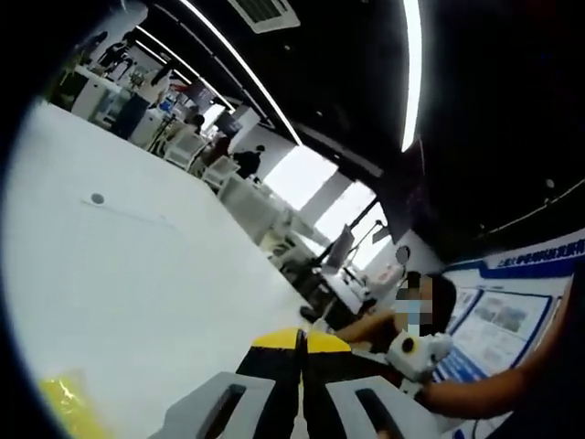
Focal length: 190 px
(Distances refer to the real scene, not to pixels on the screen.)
What is the Euclidean distance between the spot at (196, 369) and the spot at (301, 165)? Roughly is fine.
545 centimetres
What distance separates the spot at (272, 156) from the camera? Roughly is fine.
538 centimetres
What depth would a depth sensor at the camera report for the spot at (430, 146)? Roughly is fine.
209 centimetres
What depth does the camera see the spot at (301, 165) at? Roughly is fine.
516 centimetres
Distance of the spot at (430, 146) relative to the spot at (412, 96)? Roughly is fine.
122 centimetres
